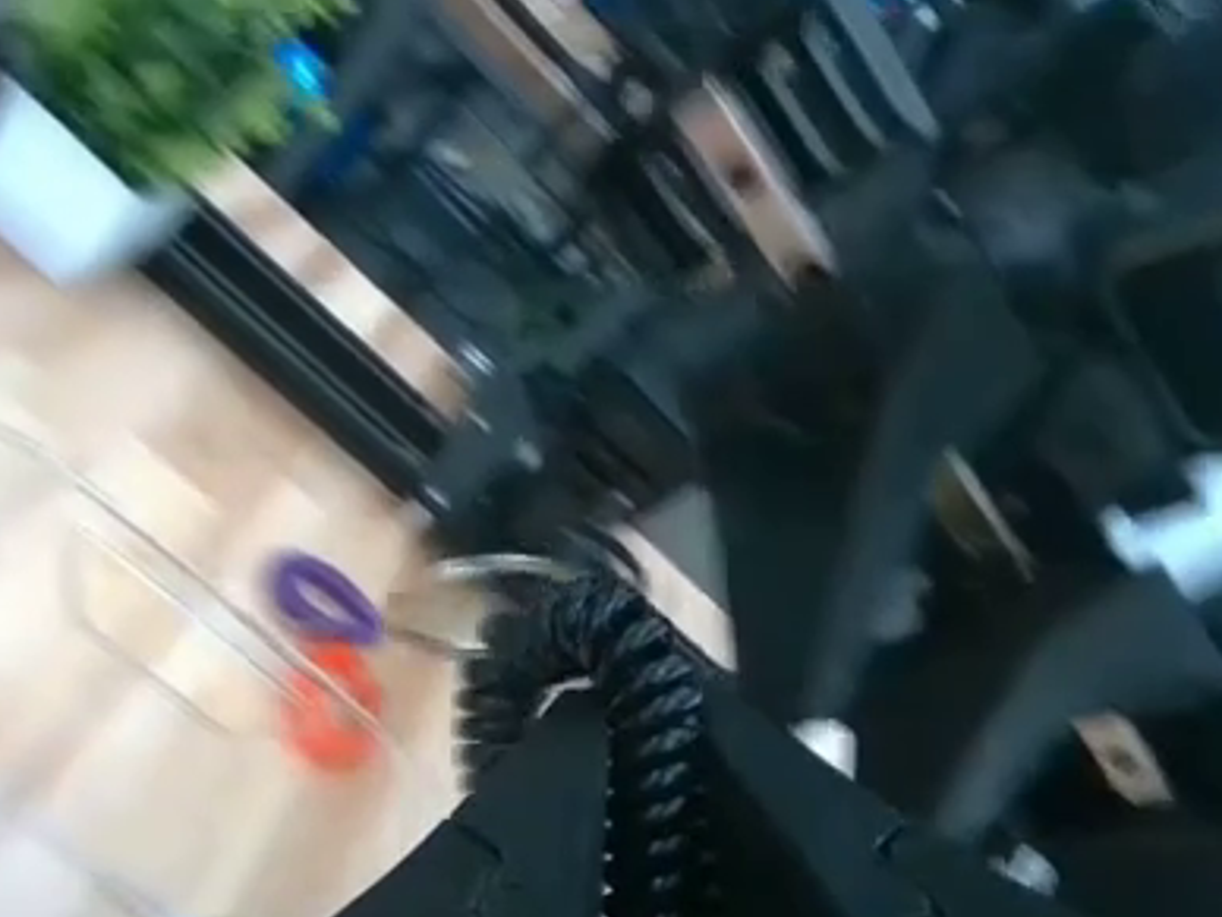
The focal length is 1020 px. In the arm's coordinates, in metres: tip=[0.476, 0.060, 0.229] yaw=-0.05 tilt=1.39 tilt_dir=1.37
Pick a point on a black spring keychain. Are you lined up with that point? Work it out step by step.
Black spring keychain: at (628, 773)
Going straight down, the gripper lands: below the image
Gap right in the image ≈ -0.008 m
Gap up in the image ≈ -0.012 m (as if seen from straight overhead; perspective puts the point's pixel above the landing spot)
Image right, in the arm's axes = (cos(yaw), sin(yaw)) = (cos(-0.05), sin(-0.05)) = (0.999, -0.050)
Image up, in the arm's axes = (-sin(yaw), cos(yaw)) = (0.050, 0.999)
Move = gap right · image right + gap up · image up = -0.008 · (0.999, -0.050) + (-0.012) · (0.050, 0.999) = (-0.009, -0.012) m
Target = tip + move = (0.476, 0.060) + (-0.009, -0.012) = (0.467, 0.048) m
Distance to move = √((-0.009)² + (-0.012)²) = 0.015 m
Lined up (within 0.02 m)? 0.015 < 0.02, so yes
